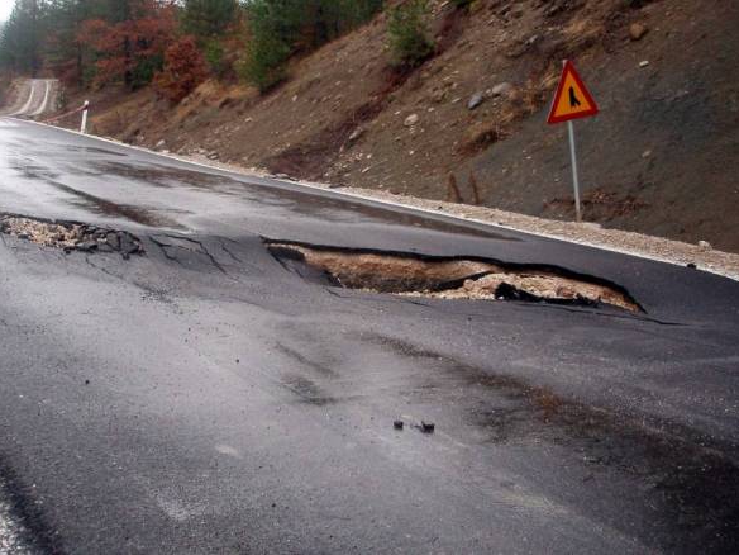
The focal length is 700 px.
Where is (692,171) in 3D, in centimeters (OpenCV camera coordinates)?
(468, -154, 1051)

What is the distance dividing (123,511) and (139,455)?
1.46ft

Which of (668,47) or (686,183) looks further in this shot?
(668,47)

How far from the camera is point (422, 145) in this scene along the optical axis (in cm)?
1619

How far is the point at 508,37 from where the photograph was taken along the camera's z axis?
1818 centimetres

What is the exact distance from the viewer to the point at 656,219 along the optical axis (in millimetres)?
10085

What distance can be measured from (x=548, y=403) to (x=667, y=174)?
315 inches

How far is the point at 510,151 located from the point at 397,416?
1108cm

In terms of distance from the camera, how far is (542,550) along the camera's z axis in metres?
2.56

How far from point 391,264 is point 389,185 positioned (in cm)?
796

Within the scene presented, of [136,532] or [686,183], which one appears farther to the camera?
[686,183]

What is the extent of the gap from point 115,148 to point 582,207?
46.4ft

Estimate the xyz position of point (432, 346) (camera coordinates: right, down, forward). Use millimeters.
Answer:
(417, 462, 4748)

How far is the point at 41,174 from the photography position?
36.8 feet

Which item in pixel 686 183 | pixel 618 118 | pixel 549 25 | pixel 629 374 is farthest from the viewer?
pixel 549 25

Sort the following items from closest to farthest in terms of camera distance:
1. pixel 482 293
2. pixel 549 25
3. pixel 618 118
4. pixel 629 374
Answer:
1. pixel 629 374
2. pixel 482 293
3. pixel 618 118
4. pixel 549 25

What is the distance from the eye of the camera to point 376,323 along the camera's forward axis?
5.18m

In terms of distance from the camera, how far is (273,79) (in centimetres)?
2496

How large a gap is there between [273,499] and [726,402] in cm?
268

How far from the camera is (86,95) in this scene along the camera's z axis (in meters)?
45.7

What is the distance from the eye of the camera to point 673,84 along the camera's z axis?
1246cm

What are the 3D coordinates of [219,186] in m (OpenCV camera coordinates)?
(-2.53, -1.52, 11.71)

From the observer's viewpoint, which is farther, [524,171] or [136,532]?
[524,171]
